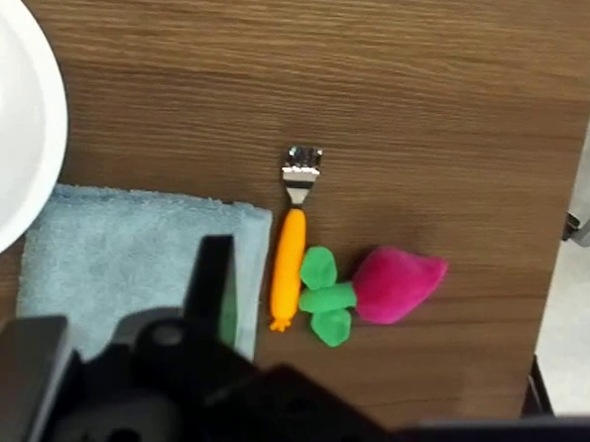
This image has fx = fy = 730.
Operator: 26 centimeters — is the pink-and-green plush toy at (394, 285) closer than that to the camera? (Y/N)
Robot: N
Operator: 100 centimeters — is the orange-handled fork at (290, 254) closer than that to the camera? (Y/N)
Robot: Y
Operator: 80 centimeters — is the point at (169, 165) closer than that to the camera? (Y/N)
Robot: Y
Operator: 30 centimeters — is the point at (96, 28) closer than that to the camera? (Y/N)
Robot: N
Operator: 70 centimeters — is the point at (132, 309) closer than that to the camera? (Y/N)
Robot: Y
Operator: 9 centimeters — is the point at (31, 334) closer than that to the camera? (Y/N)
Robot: N
